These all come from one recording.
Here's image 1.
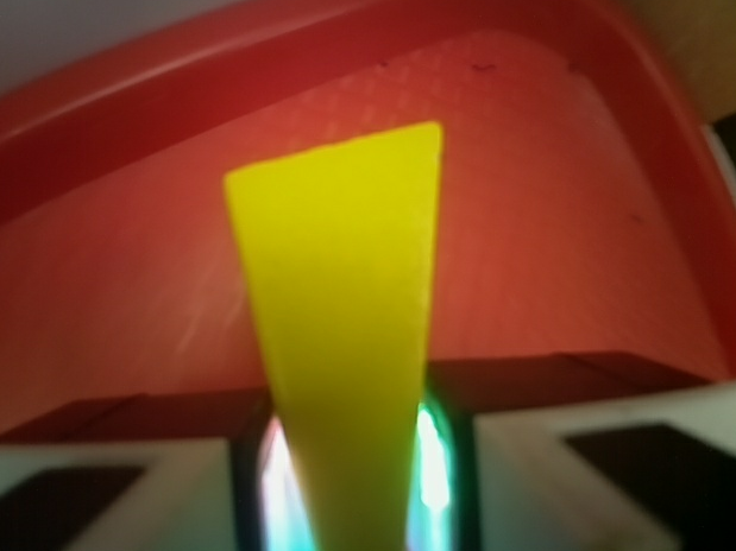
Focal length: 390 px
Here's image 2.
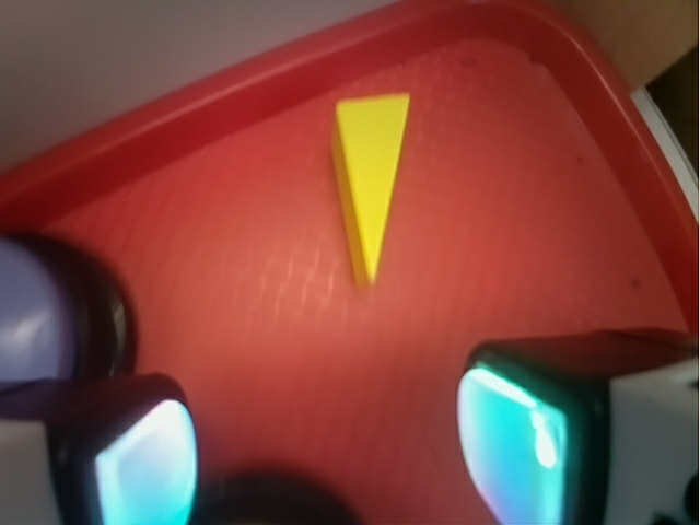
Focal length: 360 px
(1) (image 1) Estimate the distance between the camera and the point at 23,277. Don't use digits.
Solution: Eight centimetres.
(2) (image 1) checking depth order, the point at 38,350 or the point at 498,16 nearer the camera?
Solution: The point at 38,350.
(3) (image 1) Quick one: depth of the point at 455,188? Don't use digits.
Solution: Eleven centimetres.
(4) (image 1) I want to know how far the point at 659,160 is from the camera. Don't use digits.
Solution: Twelve centimetres.
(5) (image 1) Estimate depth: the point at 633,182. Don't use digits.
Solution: Thirteen centimetres.
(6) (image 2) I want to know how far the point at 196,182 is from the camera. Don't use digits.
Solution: Fifteen centimetres.
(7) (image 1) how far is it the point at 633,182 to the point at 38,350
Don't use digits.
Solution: Eighteen centimetres.
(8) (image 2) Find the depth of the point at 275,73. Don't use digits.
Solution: Fourteen centimetres.
